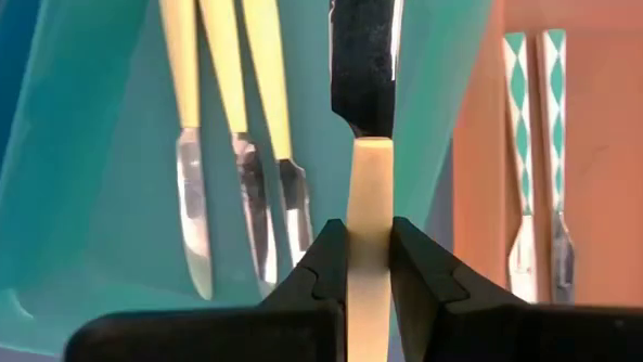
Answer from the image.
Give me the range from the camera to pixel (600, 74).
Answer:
234 millimetres.
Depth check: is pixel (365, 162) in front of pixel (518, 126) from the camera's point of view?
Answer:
Yep.
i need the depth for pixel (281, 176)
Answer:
222 millimetres.
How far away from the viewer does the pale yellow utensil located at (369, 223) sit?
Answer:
99 millimetres.
